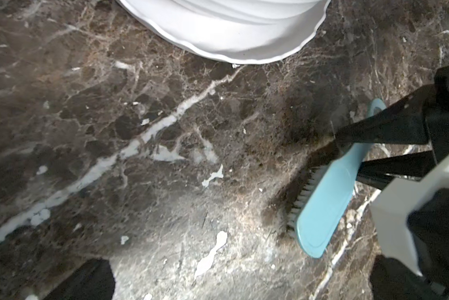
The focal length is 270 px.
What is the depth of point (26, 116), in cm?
13.1
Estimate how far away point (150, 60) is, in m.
0.166
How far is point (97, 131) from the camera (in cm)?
14.6
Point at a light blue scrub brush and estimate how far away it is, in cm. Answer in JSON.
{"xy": [319, 207], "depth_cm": 19.4}
